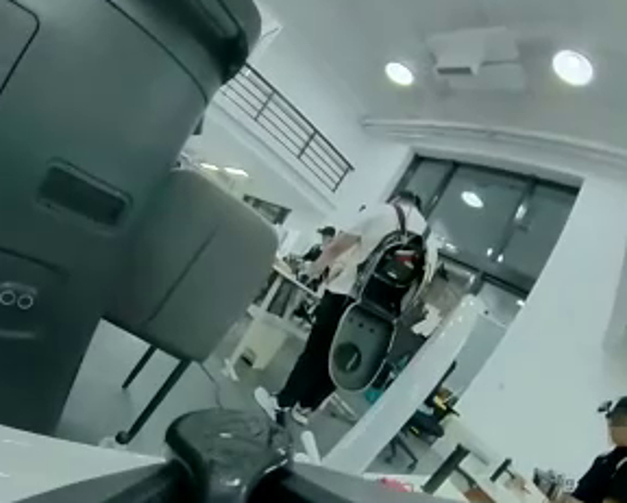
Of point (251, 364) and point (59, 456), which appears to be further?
point (251, 364)

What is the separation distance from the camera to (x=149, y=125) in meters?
0.379

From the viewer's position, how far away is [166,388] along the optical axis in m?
0.812

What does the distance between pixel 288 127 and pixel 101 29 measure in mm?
6075

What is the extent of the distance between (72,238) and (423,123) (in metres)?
6.442

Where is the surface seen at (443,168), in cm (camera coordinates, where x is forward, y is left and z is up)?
(637.2, -247.6, 158.2)

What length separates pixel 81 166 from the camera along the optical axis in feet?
1.062

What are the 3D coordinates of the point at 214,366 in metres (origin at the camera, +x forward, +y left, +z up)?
(1.873, 0.597, -0.716)

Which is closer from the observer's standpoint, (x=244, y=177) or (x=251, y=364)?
(x=251, y=364)

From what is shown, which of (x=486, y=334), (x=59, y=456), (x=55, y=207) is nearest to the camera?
(x=59, y=456)

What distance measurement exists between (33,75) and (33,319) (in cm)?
30.8

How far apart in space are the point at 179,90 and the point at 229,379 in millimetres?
1794

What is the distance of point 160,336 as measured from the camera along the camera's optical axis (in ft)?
2.350

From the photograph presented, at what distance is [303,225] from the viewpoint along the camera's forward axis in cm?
676.5

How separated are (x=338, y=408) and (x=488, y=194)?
460.7 cm

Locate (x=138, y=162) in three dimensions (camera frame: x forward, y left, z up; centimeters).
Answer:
(38.7, 22.2, 12.5)

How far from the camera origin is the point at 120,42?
0.307m

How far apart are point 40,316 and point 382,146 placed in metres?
7.155

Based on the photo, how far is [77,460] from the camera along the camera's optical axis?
0.209 metres

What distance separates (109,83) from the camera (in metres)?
0.316

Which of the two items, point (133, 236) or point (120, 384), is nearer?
point (133, 236)

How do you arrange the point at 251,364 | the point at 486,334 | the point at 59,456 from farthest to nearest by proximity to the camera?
the point at 486,334 > the point at 251,364 > the point at 59,456

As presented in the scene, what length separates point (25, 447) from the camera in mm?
177
